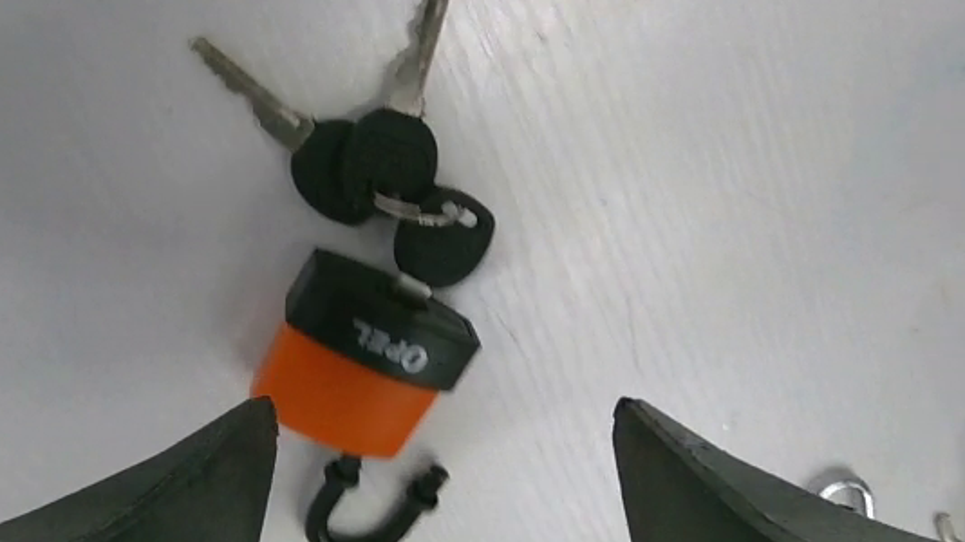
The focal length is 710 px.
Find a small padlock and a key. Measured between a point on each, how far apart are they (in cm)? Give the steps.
Small padlock: pixel (362, 358), depth ≈ 16.4 cm
Key: pixel (438, 257), depth ≈ 16.8 cm
Offset across the image ≈ 2.9 cm
Depth offset = 16.8 − 16.4 = 0.4 cm
Distance = √(offset across the image² + depth offset²) = √(2.9² + 0.4²) = 2.9 cm
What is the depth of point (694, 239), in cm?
19.6
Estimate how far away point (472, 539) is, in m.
0.22
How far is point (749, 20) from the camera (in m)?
0.17
